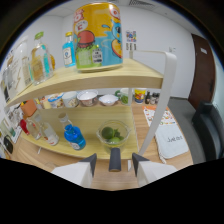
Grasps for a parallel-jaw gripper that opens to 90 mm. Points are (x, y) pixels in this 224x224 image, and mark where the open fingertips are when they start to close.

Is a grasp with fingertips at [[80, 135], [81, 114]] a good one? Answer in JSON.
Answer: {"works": false, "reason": "misses"}

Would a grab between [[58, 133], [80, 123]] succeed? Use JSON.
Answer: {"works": true}

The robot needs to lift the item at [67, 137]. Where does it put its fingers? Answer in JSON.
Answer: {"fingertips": [[57, 132], [80, 121]]}

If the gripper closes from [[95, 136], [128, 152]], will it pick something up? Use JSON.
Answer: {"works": true}

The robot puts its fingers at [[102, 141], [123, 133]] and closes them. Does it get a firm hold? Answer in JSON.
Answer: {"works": false, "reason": "too_narrow"}

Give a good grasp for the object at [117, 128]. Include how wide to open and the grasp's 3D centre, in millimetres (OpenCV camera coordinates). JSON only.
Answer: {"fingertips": [[97, 147], [132, 134]], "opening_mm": 77, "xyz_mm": [7, 58, 169]}

